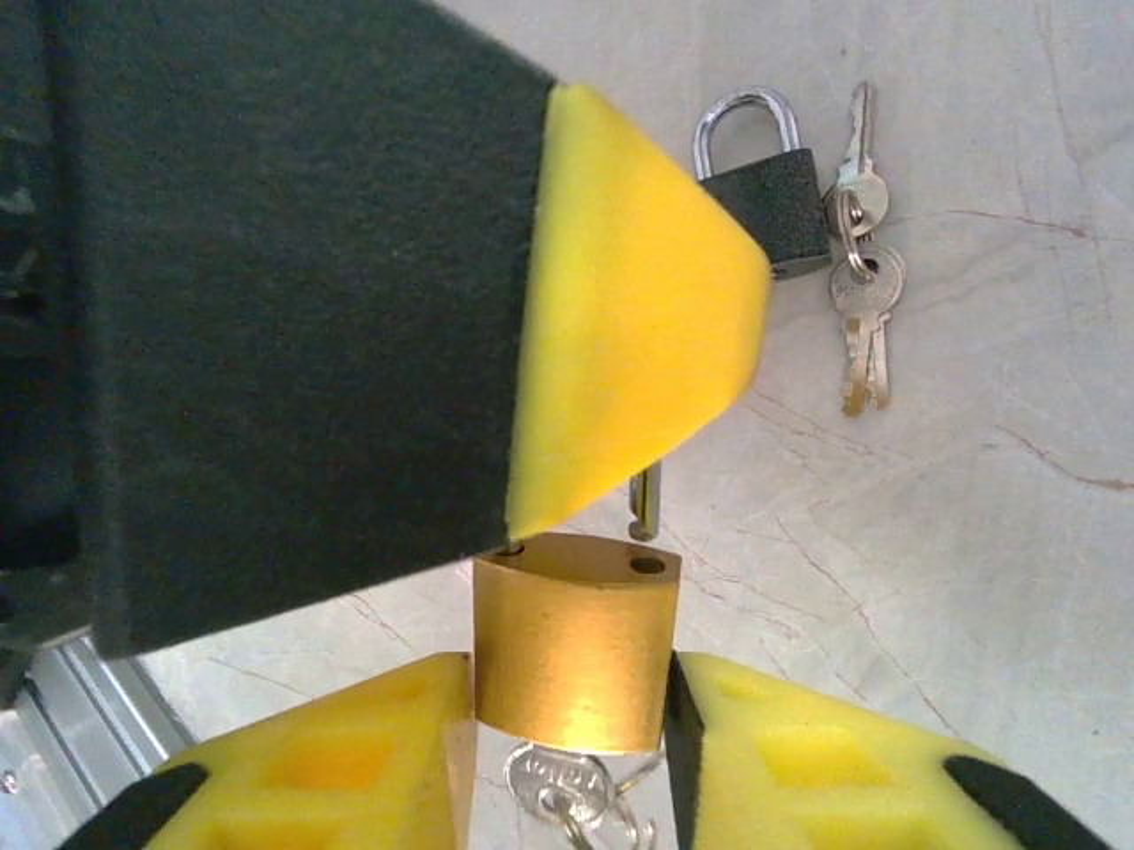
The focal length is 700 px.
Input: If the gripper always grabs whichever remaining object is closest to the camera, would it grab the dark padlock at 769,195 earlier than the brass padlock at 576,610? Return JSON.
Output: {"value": "no"}
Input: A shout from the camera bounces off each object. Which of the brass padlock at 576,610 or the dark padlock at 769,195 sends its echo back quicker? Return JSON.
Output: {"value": "the brass padlock"}
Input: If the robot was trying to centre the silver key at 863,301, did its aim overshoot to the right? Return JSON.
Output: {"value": "no"}
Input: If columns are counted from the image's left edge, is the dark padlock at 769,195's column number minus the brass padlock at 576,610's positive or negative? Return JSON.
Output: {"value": "positive"}
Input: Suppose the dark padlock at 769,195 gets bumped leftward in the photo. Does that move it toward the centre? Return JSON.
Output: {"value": "yes"}
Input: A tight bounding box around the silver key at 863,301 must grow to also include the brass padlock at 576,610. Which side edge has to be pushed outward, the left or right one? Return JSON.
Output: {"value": "left"}
